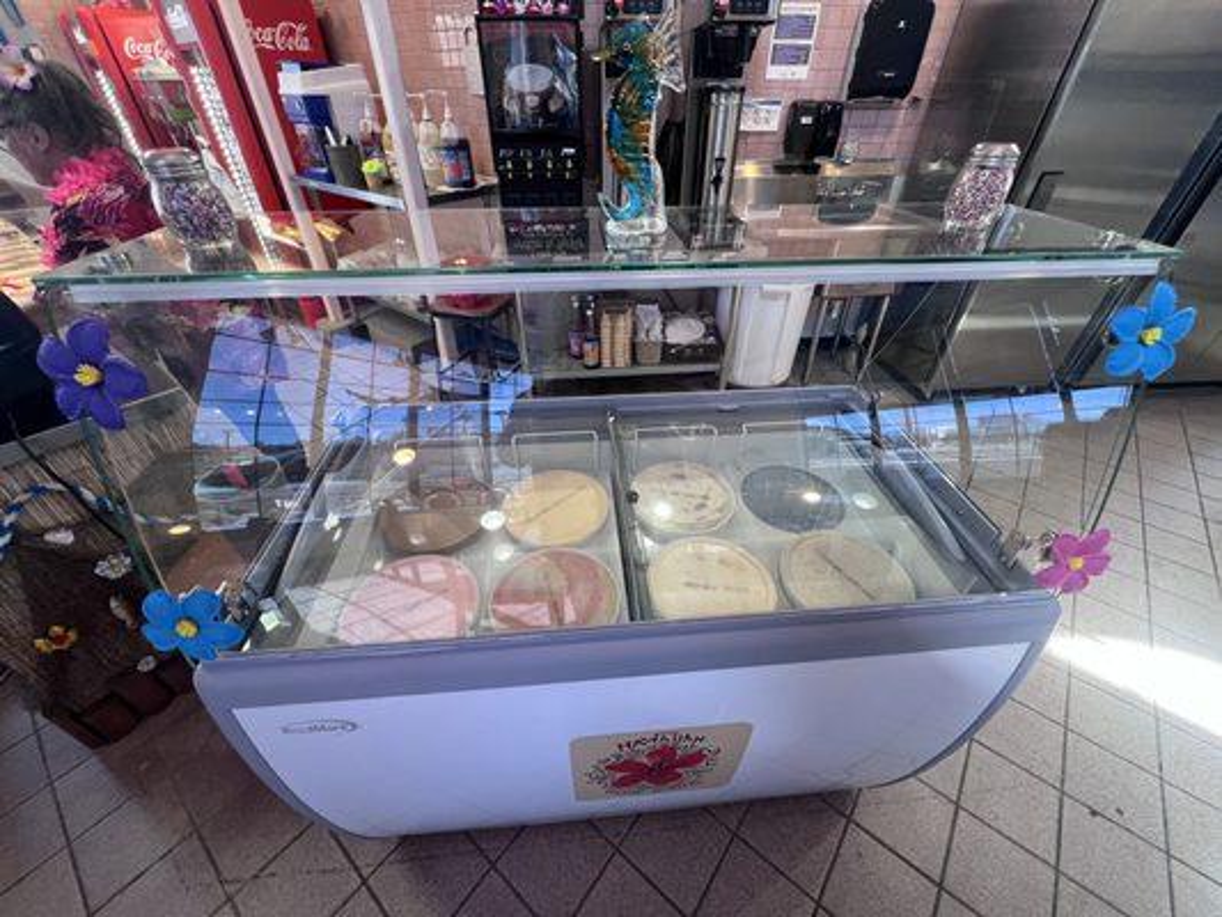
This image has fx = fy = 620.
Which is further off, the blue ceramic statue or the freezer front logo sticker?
the freezer front logo sticker
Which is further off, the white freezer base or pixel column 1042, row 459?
pixel column 1042, row 459
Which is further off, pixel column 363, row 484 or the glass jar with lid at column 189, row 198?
pixel column 363, row 484
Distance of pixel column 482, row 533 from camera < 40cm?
no
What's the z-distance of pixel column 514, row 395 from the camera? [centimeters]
approx. 121cm
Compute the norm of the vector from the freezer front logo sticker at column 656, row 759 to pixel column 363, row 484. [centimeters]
approx. 67cm
